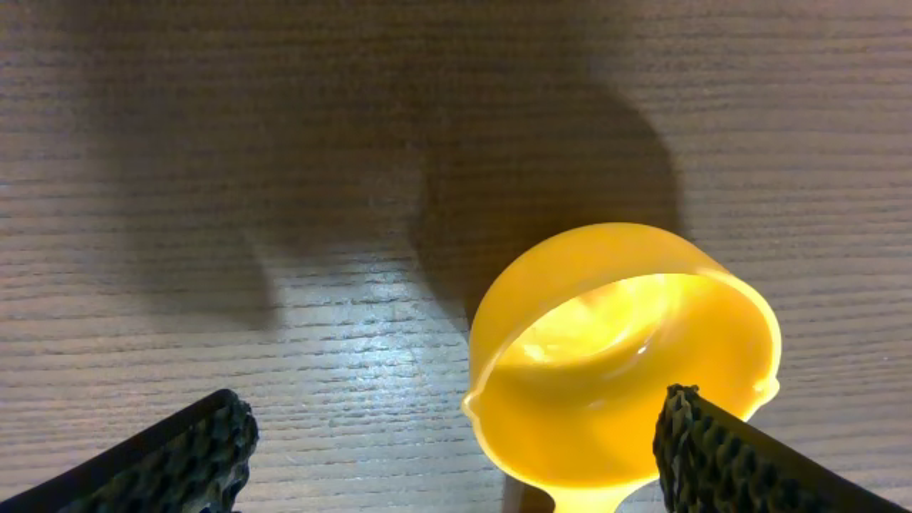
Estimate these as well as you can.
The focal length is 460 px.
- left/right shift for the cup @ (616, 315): 1.6 in to the right
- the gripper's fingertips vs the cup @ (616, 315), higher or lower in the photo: lower
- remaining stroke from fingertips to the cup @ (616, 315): 1.2 in
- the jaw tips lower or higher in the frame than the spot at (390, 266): lower
